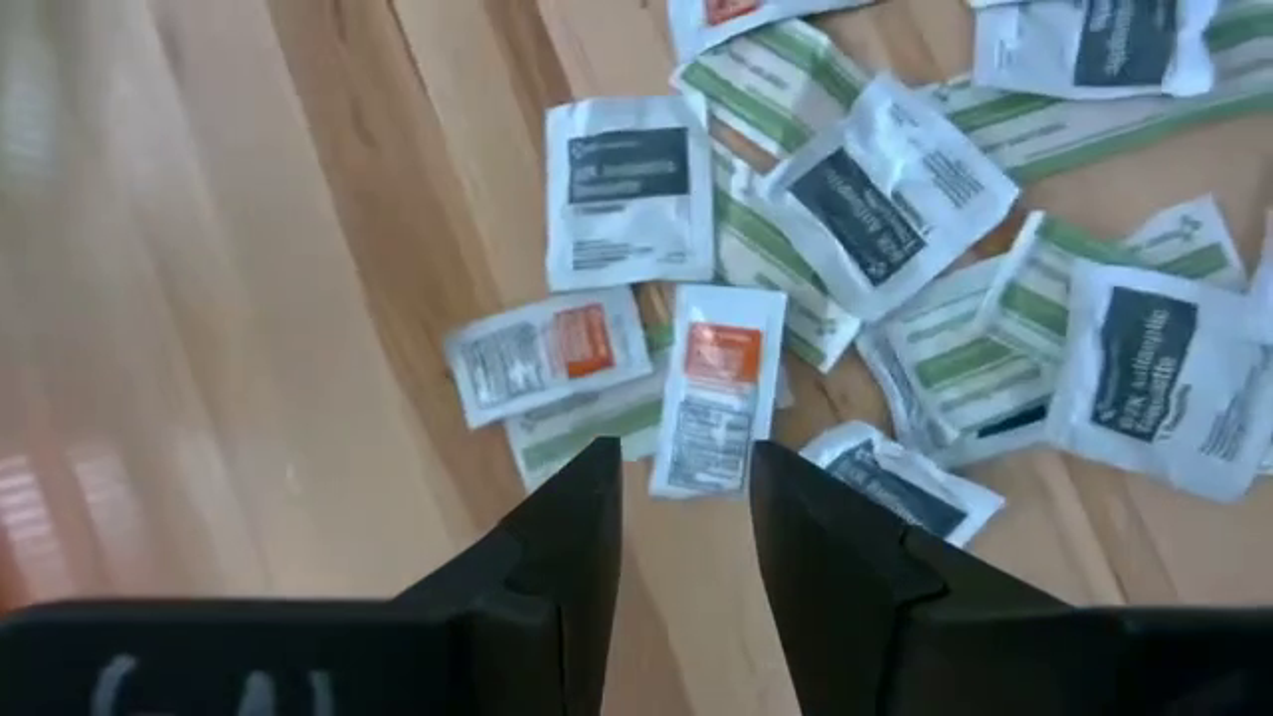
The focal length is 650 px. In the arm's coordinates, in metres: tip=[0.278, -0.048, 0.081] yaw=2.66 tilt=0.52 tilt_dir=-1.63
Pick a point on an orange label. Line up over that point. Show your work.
Orange label: at (581, 331)
Going straight down, the gripper lands at: (738, 461)
Offset right in the picture: about -0.045 m
Offset up in the picture: about 0.039 m
Picture right, in the arm's axes = (cos(yaw), sin(yaw)) = (cos(2.66), sin(2.66)) = (-0.886, 0.463)
Picture up, in the arm's axes = (-sin(yaw), cos(yaw)) = (-0.463, -0.886)
Move = offset right * picture right + offset up * picture up = -0.045 * (-0.886, 0.463) + 0.039 * (-0.463, -0.886) = (0.022, -0.055) m
Goal = tip + move = (0.278, -0.048) + (0.022, -0.055) = (0.300, -0.103) m
Distance to move = sqrt(0.022^2 + (-0.055)^2) = 0.059 m
Lined up before the move (within 0.02 m)? 0.059 >= 0.02, so no
